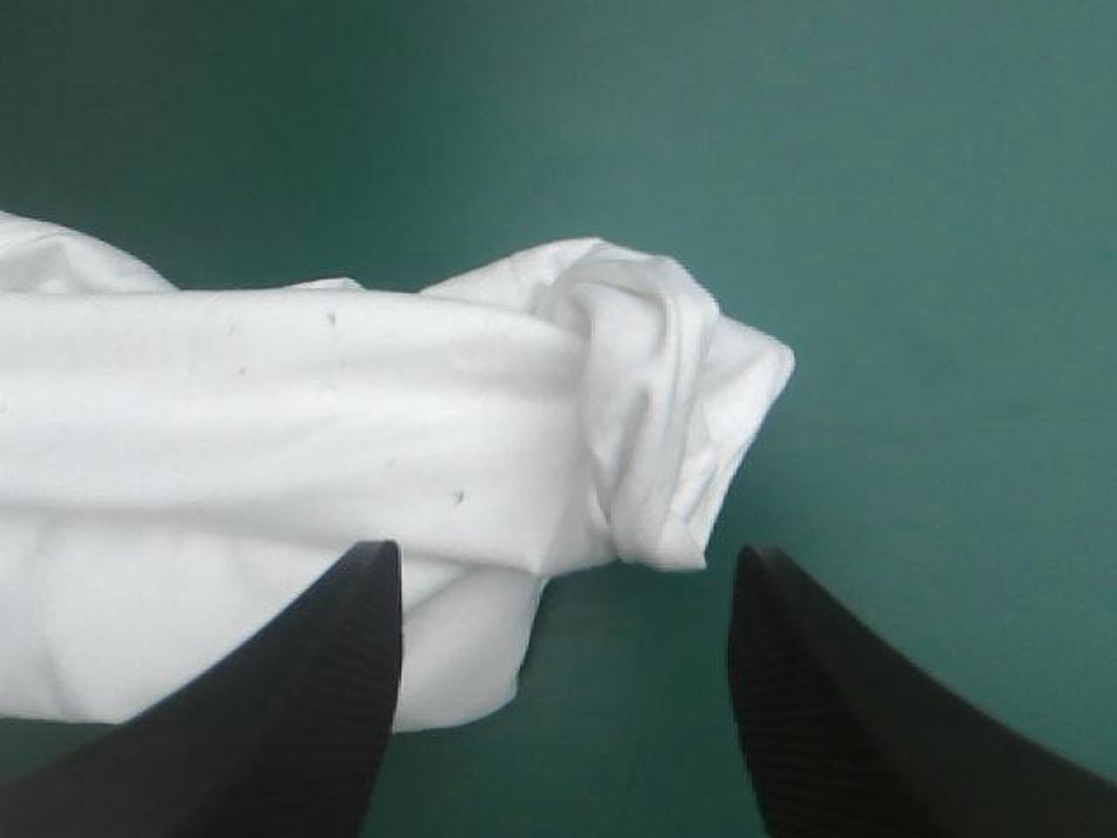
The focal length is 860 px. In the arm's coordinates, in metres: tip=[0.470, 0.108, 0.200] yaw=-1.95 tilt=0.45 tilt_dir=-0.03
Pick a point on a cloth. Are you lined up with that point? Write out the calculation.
Cloth: at (541, 418)
Spot straight below the gripper: (600, 557)
Error right in the picture ~ -0.015 m
Error up in the picture ~ 0.027 m
Picture right, in the arm's axes = (cos(yaw), sin(yaw)) = (cos(-1.95), sin(-1.95)) = (-0.370, -0.929)
Picture up, in the arm's axes = (-sin(yaw), cos(yaw)) = (0.929, -0.370)
Move = error right * picture right + error up * picture up = -0.015 * (-0.370, -0.929) + 0.027 * (0.929, -0.370) = (0.031, 0.004) m
New position = tip + move = (0.470, 0.108) + (0.031, 0.004) = (0.501, 0.112) m
Length of the move = sqrt(0.031**2 + 0.004**2) = 0.031 m
Lined up (within 0.02 m)? 0.031 >= 0.02, so no
